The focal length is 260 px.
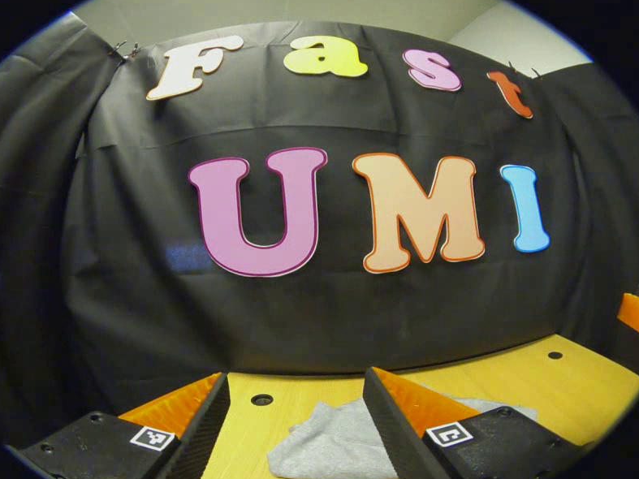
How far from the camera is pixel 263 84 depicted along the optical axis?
1.766ft

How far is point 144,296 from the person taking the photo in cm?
50.0

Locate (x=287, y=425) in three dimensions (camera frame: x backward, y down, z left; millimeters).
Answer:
(-392, 423, 56)

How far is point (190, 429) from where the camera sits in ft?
0.194

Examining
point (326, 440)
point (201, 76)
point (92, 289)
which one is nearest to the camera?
point (326, 440)

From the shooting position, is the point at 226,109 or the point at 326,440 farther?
the point at 226,109

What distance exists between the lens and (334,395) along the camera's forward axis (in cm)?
50.6

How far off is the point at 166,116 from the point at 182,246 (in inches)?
15.23

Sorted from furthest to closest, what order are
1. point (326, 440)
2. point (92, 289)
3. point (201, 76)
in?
point (201, 76) → point (92, 289) → point (326, 440)

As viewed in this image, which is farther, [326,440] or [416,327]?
[416,327]

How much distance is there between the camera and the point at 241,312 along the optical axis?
1.797 feet

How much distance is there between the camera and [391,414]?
3.09 inches

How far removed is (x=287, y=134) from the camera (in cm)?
54.0

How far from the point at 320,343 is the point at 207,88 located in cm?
78.2

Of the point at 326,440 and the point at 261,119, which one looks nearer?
the point at 326,440

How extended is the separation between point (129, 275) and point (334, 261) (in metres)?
0.482

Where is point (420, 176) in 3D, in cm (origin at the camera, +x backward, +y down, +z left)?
(-56.1, -16.9, -23.6)

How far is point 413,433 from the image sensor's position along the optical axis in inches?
2.37

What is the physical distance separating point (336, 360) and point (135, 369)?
0.528 m

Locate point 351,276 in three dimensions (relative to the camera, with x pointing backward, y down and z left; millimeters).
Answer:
(-551, 89, -71)

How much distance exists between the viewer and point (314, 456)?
0.284m

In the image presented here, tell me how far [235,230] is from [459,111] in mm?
714

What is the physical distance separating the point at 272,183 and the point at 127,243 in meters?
0.378
